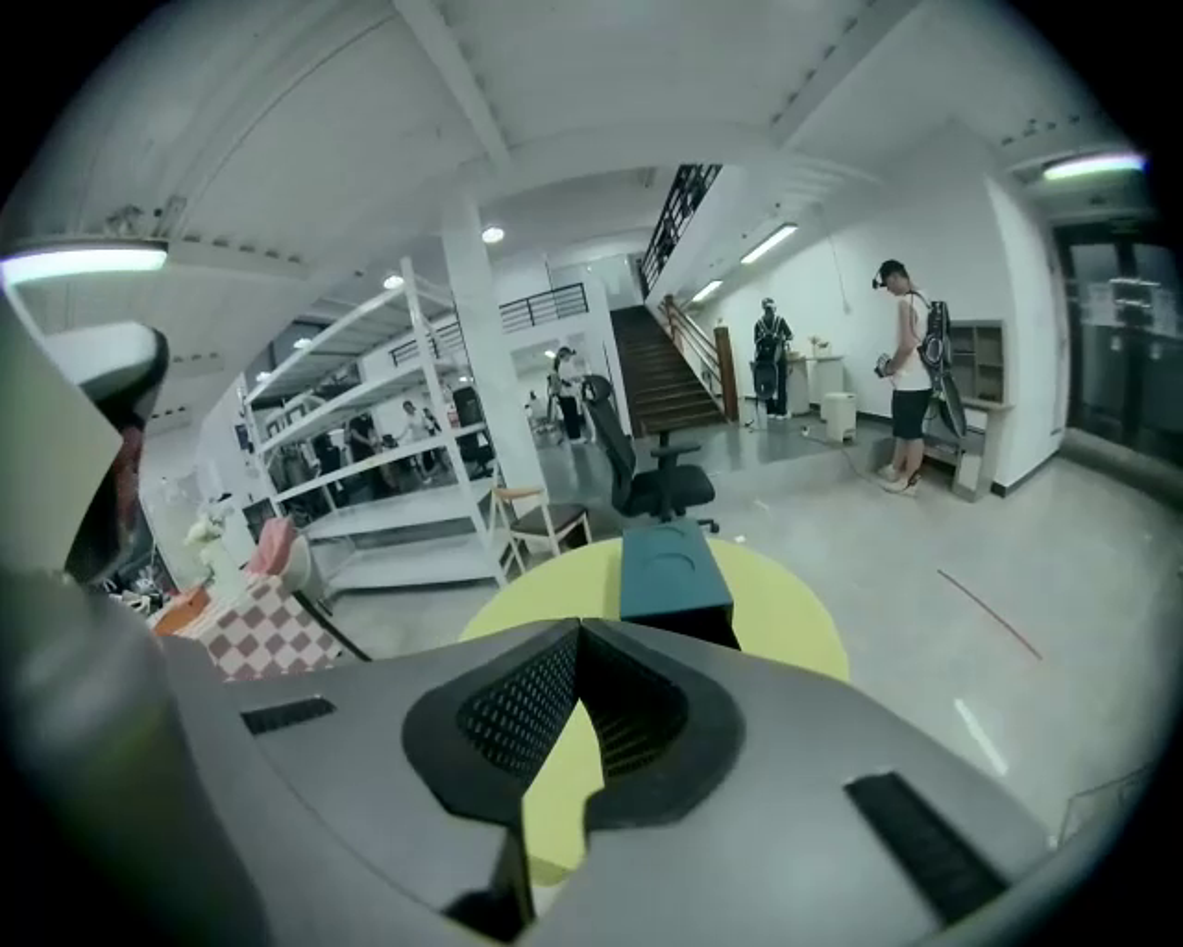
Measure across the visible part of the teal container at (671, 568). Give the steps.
Physical span ≈ 14.9 cm
Edge pixels: (622, 580), (726, 584)
Span in the image = √((726 - 622)² + (584 - 580)²) = 104 px
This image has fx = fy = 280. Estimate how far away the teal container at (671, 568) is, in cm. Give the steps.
Depth = focal length × physical span / span in the image = 280 × 14.9 / 104 = 40.1 cm
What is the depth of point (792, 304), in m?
2.838
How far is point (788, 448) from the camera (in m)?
2.046
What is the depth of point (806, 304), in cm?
260.7
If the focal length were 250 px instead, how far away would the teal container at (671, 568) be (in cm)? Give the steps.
Depth = focal length × physical span / span in the image = 250 × 14.9 / 104 = 35.8 cm
